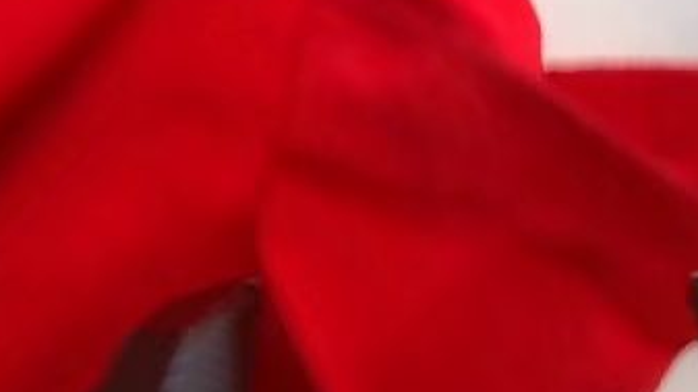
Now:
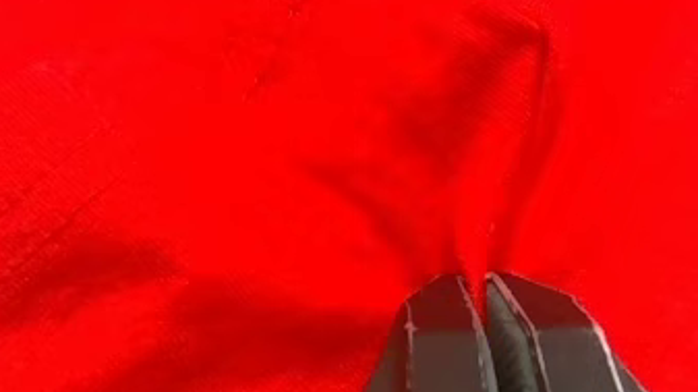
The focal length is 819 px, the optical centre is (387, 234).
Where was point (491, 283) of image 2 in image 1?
moved
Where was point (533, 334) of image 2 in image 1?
on the gripper
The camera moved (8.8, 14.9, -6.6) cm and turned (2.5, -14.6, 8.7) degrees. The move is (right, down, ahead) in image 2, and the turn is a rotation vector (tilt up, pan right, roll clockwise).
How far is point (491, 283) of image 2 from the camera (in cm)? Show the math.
In image 1: it moved, so can't triangulate
Depth by eye ≈ 8.4 cm
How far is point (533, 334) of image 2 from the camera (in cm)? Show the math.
In image 1: it moves with the camera, so can't triangulate
Depth by eye ≈ 7.3 cm
